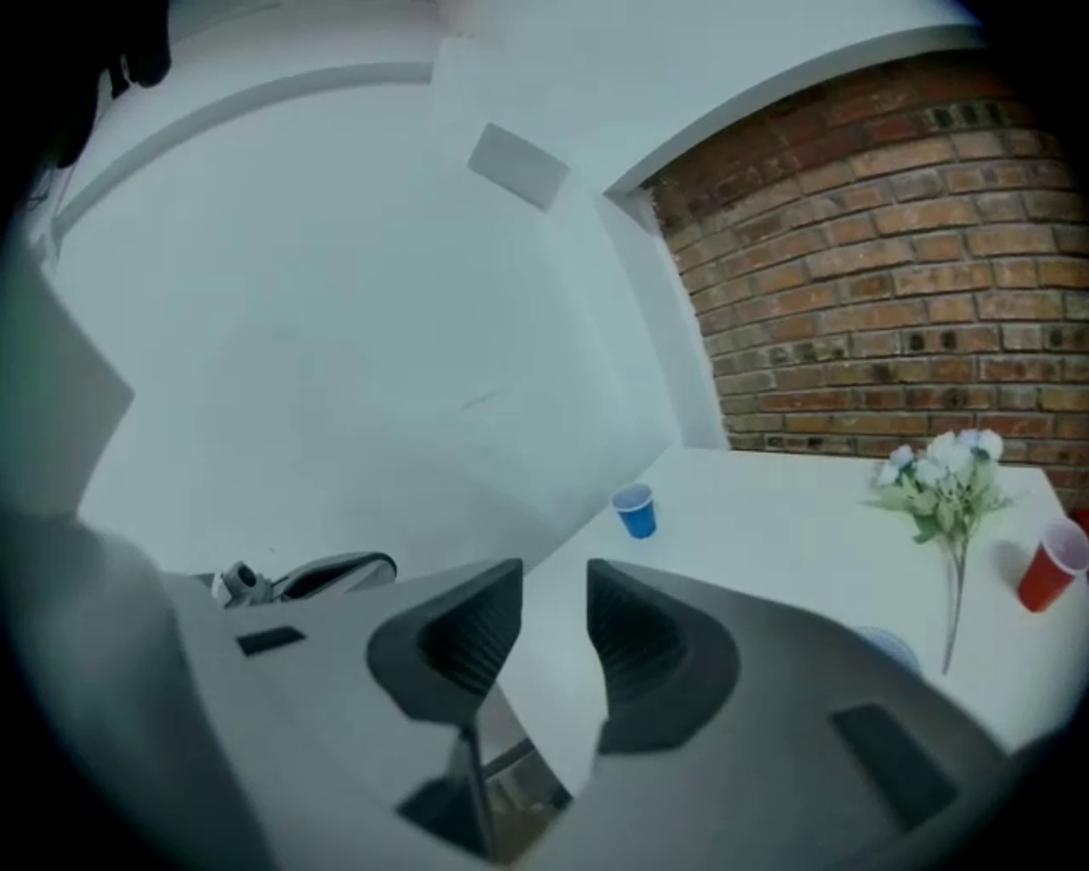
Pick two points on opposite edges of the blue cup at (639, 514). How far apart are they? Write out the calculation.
Actual size ≈ 8.9 cm
Opposite edges: (626, 487), (650, 534)
Size in the image = √((650 - 626)² + (534 - 487)²) = 53 px
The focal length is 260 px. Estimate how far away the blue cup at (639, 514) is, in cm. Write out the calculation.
Distance = focal length · actual size / size in the image = 260 · 8.9 / 53 = 43.7 cm
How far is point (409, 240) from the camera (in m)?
0.408
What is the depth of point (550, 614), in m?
0.337
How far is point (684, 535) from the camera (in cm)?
37.3
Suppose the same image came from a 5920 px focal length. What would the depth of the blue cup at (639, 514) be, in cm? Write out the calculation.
Distance = focal length · actual size / size in the image = 5920 · 8.9 / 53 = 994.1 cm
